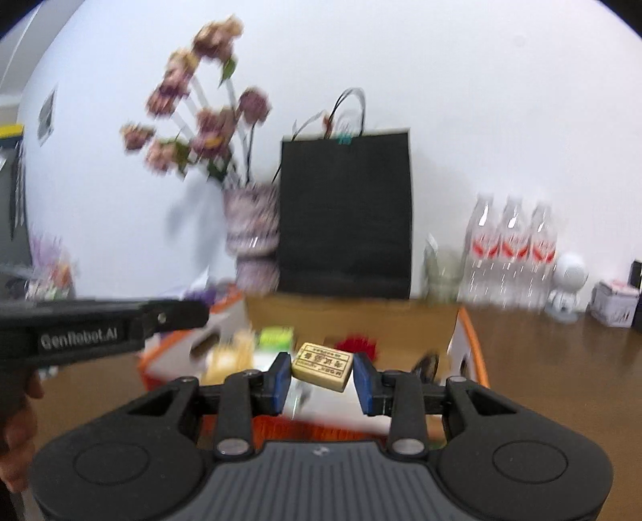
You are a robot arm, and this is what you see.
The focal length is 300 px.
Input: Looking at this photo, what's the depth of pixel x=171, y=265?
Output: About 88.6 cm from the camera.
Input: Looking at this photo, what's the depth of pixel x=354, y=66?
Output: About 51.0 cm from the camera.
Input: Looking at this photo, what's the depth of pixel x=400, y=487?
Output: About 4.3 cm from the camera.
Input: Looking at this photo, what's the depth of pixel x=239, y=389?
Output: About 8.4 cm from the camera.
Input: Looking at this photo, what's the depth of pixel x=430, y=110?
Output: About 49.5 cm from the camera.
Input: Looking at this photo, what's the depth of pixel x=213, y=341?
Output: About 38.5 cm from the camera.
